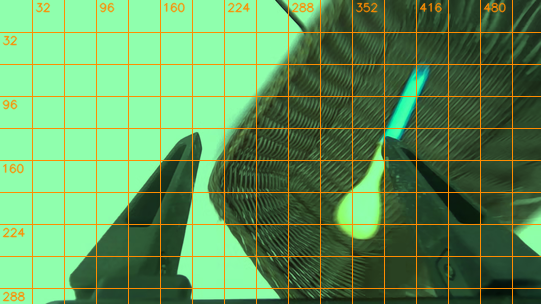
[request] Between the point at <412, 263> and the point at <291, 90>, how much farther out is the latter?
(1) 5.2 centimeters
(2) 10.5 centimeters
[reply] 1
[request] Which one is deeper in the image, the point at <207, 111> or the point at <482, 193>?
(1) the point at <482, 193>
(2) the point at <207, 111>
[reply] 2
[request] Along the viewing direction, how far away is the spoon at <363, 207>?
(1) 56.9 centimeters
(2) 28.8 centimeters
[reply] 2
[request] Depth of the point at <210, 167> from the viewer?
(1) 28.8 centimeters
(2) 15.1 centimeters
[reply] 1
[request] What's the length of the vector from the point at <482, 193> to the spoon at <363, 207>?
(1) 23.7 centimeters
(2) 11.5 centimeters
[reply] 2
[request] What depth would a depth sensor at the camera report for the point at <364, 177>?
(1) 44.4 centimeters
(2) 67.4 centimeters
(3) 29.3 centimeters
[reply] 3
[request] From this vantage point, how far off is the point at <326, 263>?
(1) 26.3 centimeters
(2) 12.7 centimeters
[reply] 1
